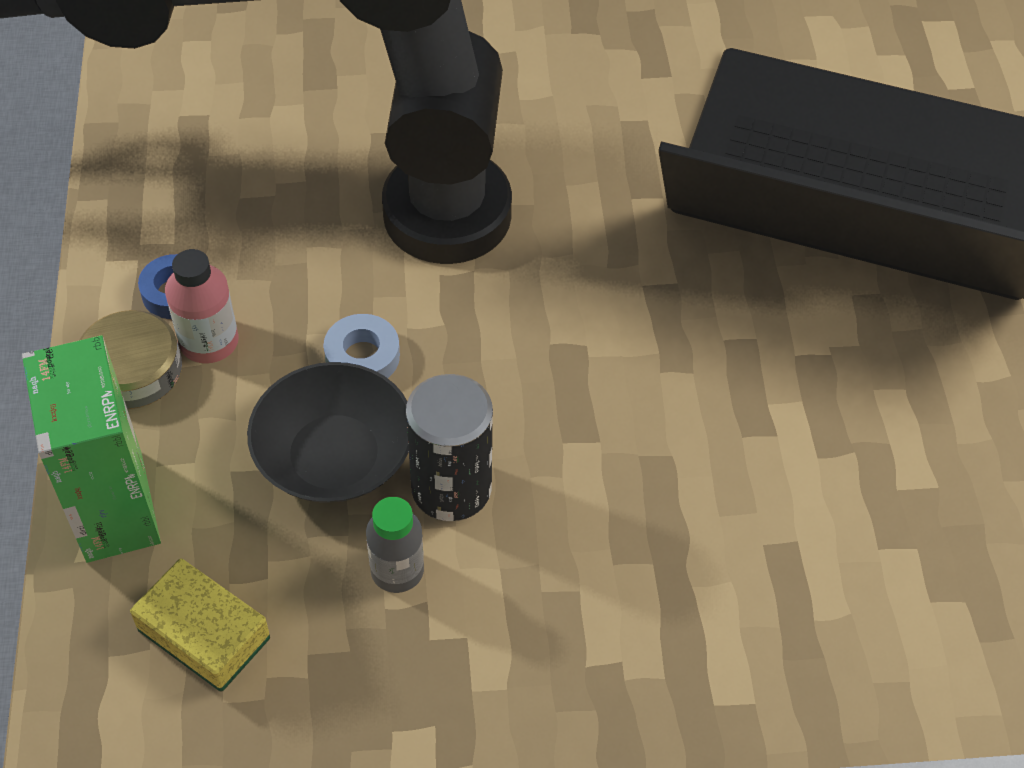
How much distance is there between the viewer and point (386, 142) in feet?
4.241

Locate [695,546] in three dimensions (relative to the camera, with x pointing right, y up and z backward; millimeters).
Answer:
(148, -131, -1244)

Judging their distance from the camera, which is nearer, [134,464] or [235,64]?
[134,464]

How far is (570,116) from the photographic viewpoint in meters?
1.517

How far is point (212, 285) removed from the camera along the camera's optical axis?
1.278 metres

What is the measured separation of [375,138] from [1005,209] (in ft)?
1.974

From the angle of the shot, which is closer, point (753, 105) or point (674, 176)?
point (674, 176)

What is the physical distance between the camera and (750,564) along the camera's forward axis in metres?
1.235

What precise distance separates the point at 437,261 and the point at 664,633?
41.0cm

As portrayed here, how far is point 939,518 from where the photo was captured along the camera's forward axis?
1.263 meters

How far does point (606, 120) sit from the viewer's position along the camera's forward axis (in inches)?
59.64

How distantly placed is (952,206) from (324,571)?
0.679 meters

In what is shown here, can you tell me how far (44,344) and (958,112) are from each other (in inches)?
58.79

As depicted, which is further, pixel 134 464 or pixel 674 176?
pixel 674 176

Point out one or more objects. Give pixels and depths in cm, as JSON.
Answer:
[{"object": "bowl", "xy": [329, 432], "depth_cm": 129.5}]

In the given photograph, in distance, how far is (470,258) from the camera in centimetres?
140.2

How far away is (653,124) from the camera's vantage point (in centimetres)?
151.3

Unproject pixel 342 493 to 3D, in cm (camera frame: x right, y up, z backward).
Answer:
(-13.8, -8.9, -125.3)
